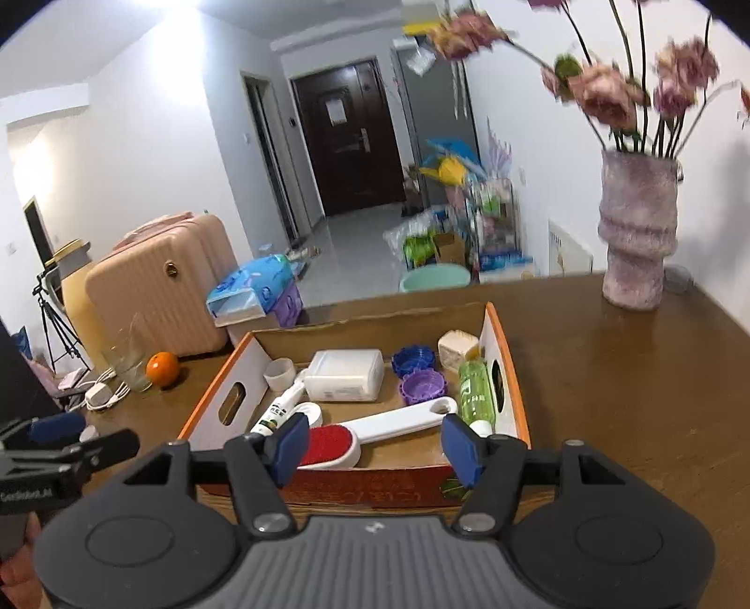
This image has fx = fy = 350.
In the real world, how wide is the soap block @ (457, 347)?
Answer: Best guess: 5.0 cm.
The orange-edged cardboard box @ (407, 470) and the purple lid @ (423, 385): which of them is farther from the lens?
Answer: It would be the purple lid.
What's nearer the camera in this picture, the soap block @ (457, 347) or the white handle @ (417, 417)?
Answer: That's the white handle.
